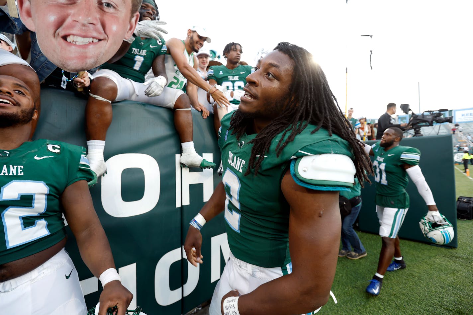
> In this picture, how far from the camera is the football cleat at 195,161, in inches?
about 78.0 in
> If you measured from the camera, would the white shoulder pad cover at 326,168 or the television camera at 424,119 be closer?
the white shoulder pad cover
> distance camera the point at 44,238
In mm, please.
about 1057 mm
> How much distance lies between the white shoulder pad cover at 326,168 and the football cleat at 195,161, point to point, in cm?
about 122.4 cm
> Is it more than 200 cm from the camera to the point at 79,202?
no
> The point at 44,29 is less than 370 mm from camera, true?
no
